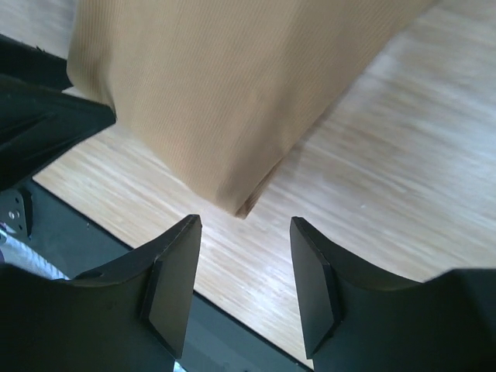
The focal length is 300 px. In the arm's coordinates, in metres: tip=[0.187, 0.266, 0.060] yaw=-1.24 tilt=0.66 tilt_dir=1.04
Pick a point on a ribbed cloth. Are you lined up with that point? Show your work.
Ribbed cloth: at (219, 83)
Going straight down, the gripper lands at: (279, 188)
Offset right in the picture: about -0.032 m
Offset up in the picture: about 0.062 m
Picture right, in the arm's axes = (cos(yaw), sin(yaw)) = (cos(-1.24), sin(-1.24)) = (0.325, -0.946)
Picture up, in the arm's axes = (-sin(yaw), cos(yaw)) = (0.946, 0.325)
Move = offset right * picture right + offset up * picture up = -0.032 * (0.325, -0.946) + 0.062 * (0.946, 0.325) = (0.048, 0.050) m
New position = tip + move = (0.187, 0.266) + (0.048, 0.050) = (0.235, 0.316) m
Length of the move = sqrt(0.048^2 + 0.050^2) = 0.069 m
Lined up (within 0.02 m)? 0.069 >= 0.02, so no
